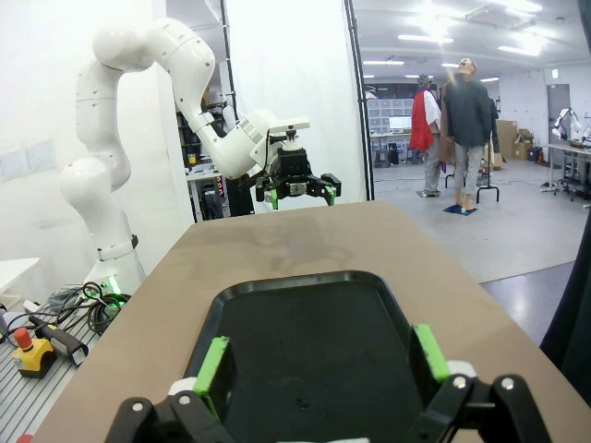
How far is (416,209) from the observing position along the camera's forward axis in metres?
3.760

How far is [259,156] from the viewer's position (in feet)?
2.112

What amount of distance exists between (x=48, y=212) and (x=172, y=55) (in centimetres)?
173.7

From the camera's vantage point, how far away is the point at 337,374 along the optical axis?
0.336 meters

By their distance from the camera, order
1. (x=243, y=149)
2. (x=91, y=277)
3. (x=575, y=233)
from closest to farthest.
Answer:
(x=243, y=149)
(x=91, y=277)
(x=575, y=233)

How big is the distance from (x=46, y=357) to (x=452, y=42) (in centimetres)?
633.8

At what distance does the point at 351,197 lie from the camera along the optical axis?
94.03 inches

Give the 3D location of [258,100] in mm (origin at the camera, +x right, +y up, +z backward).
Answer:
(-259, 911, -2145)

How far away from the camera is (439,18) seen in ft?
11.639

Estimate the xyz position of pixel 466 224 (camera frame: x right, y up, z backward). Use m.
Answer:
(1.772, 0.078, -3.114)

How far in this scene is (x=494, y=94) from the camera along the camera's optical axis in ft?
20.480

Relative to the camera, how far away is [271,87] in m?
2.124

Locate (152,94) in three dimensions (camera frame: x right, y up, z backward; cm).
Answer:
(-76.6, 73.8, -155.3)

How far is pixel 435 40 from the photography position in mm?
4491

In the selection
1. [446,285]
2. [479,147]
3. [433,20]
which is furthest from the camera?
[433,20]

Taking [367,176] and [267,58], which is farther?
[367,176]

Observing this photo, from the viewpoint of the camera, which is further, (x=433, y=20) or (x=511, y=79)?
(x=511, y=79)

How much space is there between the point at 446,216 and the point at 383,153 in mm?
3087

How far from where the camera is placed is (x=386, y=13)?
3.452 m

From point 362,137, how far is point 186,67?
5.964ft

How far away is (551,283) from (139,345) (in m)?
2.574

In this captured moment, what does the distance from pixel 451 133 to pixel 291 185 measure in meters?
3.430

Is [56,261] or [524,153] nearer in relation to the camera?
[56,261]
